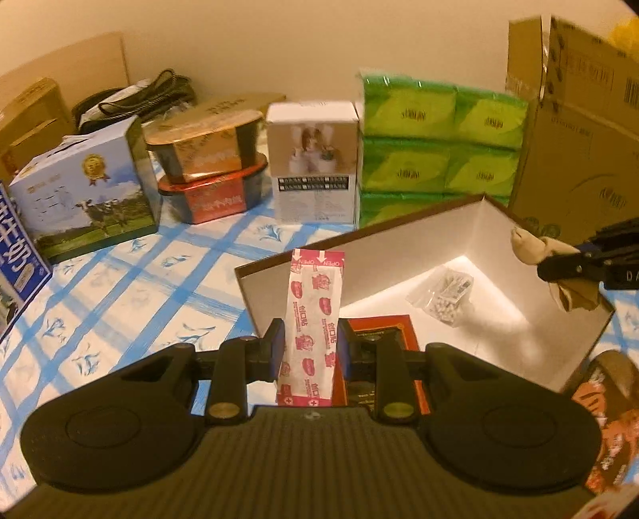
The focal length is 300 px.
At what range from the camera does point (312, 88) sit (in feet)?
3.09

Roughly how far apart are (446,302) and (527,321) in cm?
13.9

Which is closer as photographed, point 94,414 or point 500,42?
point 94,414

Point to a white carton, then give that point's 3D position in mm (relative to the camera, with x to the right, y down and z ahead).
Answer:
[314,160], at (4, -139, 433)

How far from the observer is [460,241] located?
40.4 cm

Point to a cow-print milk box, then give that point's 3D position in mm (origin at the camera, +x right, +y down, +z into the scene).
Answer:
[84,196], at (-402, -101, 409)

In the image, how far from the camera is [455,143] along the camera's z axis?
0.38 meters

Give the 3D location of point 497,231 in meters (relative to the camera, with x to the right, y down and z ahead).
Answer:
(0.260, -0.030, 0.358)

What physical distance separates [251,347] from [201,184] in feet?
1.43

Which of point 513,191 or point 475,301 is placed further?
point 513,191

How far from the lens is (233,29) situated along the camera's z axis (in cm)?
85.5

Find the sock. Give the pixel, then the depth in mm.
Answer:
[531,244], 191 mm

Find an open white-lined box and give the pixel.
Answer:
[399,240]

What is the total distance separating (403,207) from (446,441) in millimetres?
424

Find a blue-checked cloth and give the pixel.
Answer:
(132, 288)

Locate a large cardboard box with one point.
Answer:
[579, 140]

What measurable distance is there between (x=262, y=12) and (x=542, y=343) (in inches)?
46.82

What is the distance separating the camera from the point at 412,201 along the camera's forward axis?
0.43 m

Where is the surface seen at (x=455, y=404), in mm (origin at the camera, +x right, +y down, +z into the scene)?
(34, 36, 58)

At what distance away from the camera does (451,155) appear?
0.39m

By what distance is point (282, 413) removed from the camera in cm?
6.0

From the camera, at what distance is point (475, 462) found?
0.04m

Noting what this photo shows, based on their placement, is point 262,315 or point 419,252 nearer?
point 262,315
